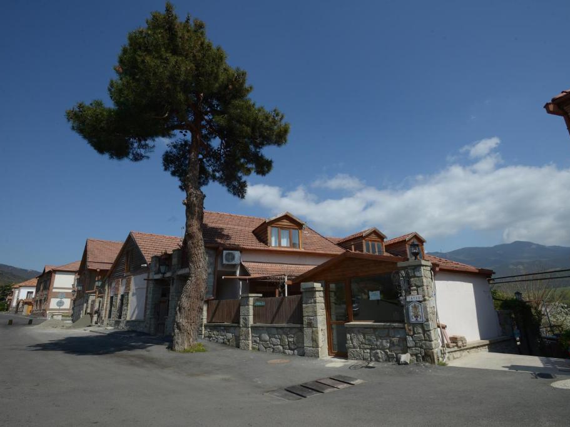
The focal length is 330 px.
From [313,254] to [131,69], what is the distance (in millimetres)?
14628

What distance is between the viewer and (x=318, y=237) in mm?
24510

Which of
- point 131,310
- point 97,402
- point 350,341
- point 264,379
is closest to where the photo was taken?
point 97,402

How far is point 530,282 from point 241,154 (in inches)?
1179

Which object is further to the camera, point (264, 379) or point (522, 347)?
point (522, 347)

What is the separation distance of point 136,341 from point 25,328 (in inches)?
682

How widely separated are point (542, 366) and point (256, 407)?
7.88 meters

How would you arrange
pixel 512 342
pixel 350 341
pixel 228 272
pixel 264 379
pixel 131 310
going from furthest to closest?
pixel 131 310
pixel 228 272
pixel 512 342
pixel 350 341
pixel 264 379

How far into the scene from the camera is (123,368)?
34.5 feet

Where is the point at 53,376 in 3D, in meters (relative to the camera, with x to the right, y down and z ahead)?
(-6.30, 4.43, 9.13)

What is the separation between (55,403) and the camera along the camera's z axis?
21.4 feet

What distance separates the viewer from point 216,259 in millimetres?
19340

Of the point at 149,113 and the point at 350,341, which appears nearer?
the point at 350,341

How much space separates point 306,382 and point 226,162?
41.8 feet

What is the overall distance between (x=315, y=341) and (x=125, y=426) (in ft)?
24.4

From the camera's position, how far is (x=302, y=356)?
39.2 feet

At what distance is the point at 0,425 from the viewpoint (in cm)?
531

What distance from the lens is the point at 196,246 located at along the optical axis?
14742 millimetres

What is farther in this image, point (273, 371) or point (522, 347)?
point (522, 347)

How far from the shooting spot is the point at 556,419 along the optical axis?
4850mm

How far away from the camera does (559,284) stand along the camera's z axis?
94.5ft

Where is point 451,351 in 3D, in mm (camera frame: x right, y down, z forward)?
(5450, 4512, 10556)

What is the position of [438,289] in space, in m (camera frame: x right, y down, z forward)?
(5.51, 2.73, 11.60)
